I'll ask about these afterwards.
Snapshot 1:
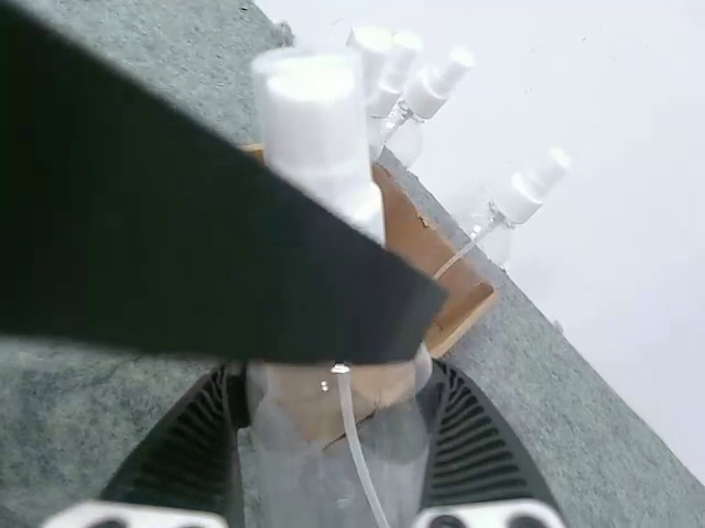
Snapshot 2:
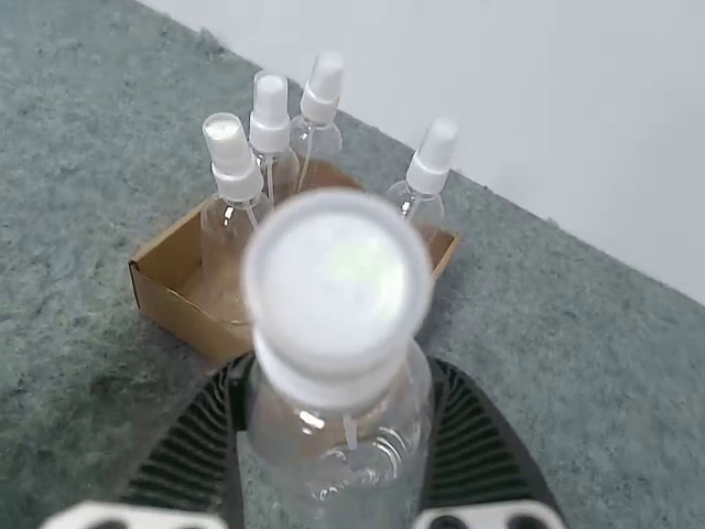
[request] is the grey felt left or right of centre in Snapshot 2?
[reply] right
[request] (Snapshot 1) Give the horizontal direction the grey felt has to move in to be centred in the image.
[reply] right
